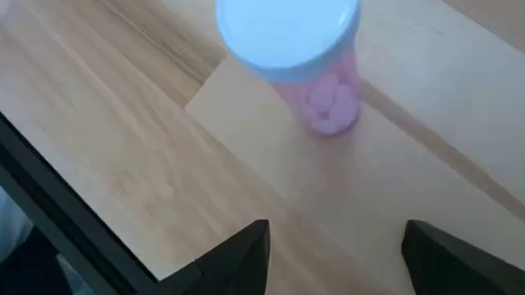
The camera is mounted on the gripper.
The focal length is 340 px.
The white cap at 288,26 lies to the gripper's left.
